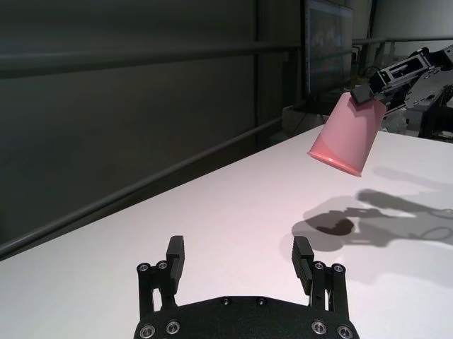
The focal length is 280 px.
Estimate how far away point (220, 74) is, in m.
1.226
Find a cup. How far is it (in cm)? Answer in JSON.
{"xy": [346, 134], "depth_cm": 30.3}
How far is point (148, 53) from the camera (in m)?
0.693
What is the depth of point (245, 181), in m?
0.535
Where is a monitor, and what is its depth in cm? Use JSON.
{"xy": [328, 43], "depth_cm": 114.9}
